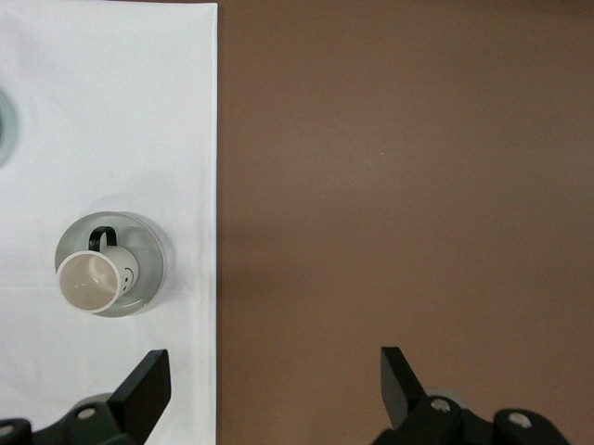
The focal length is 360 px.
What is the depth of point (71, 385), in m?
0.64
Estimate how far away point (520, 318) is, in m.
0.66
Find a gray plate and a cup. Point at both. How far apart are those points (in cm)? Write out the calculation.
Gray plate: at (135, 236), depth ~ 61.4 cm
Cup: at (96, 275), depth ~ 61.6 cm
Difference in the image plane ~ 9.7 cm
Depth difference = 61.6 - 61.4 = 0.2 cm
Distance = sqrt(difference in the image plane**2 + depth difference**2) = sqrt(9.7**2 + 0.2**2) = 9.7 cm
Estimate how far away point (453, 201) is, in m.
0.63
